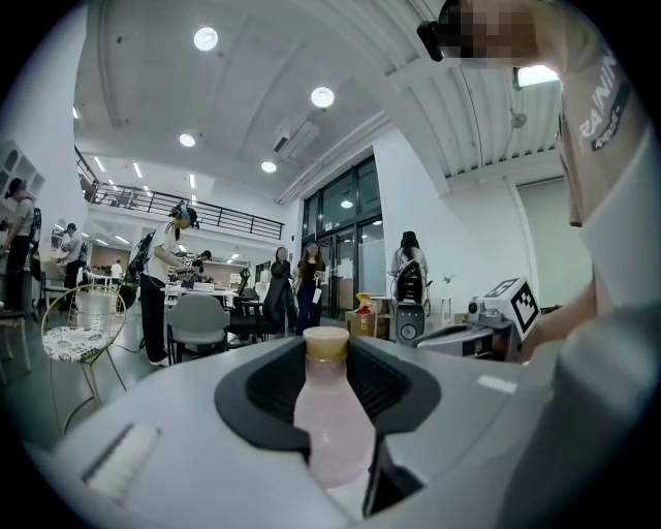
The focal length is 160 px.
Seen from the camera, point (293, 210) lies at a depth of 598 cm.
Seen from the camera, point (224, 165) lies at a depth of 453 cm.
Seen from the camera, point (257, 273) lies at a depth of 647 cm.
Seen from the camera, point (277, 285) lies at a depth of 179 cm.
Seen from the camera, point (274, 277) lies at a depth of 196 cm.
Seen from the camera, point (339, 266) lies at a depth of 443 cm.
